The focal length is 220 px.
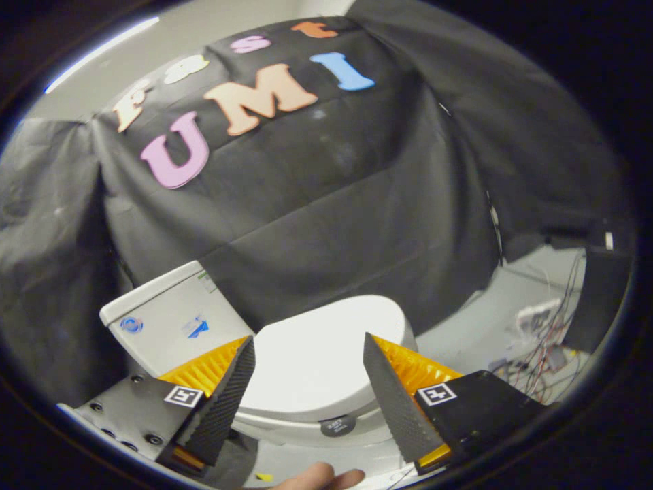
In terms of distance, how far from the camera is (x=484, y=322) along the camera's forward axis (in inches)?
24.49

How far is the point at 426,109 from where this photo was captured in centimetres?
70.1

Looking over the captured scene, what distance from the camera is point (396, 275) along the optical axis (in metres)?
0.760

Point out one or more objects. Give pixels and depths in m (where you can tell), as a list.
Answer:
- dark box (600, 296)
- white tank (172, 320): 0.388 m
- small dark round badge (337, 426)

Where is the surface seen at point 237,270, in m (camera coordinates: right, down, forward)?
(-0.314, 0.102, 0.743)

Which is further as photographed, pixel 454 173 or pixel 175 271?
pixel 454 173

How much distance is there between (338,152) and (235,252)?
0.538m

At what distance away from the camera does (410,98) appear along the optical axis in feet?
2.238

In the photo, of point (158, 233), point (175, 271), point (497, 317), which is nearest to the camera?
point (175, 271)

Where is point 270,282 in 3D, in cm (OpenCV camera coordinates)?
(-19.6, 14.8, 75.3)

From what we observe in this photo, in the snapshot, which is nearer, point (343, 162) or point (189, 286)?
point (189, 286)

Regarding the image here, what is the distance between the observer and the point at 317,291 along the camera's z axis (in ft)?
2.509

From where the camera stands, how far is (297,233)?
73.9 cm

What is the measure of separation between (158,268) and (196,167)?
1.569 feet

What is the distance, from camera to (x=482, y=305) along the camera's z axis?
715 millimetres

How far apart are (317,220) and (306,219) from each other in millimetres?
37

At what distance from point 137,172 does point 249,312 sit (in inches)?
33.75

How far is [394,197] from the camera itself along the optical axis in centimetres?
74.1
